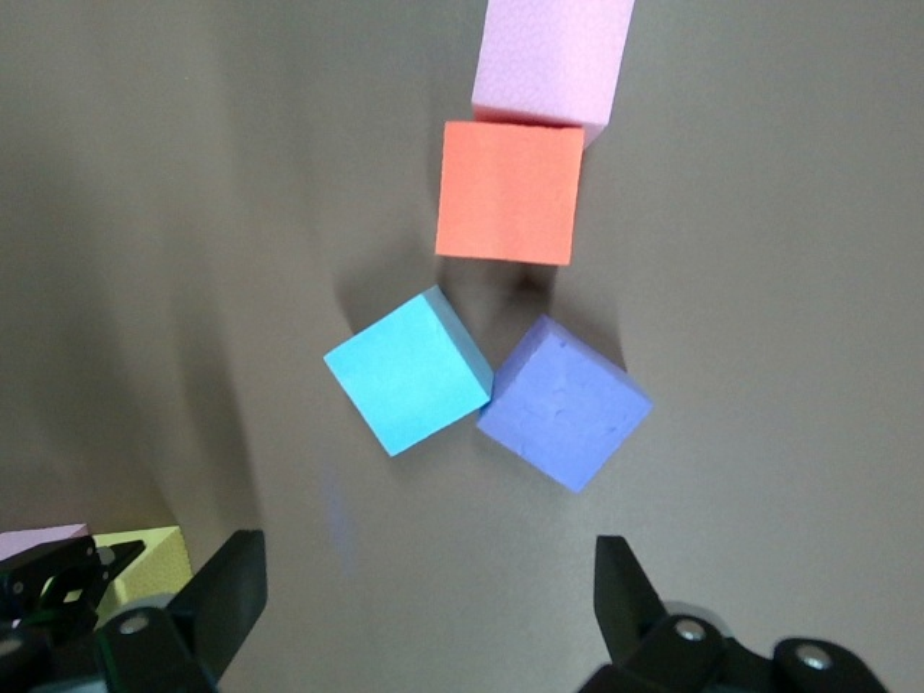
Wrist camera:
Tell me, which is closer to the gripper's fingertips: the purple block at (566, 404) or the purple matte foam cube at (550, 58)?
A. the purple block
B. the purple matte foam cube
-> A.
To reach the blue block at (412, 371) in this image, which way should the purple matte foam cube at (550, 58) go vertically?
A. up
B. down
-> B.
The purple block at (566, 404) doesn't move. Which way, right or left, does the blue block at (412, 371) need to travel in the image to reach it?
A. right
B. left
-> A.
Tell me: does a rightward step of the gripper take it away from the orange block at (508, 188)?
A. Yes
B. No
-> B.
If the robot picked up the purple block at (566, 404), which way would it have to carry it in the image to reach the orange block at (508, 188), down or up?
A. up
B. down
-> A.
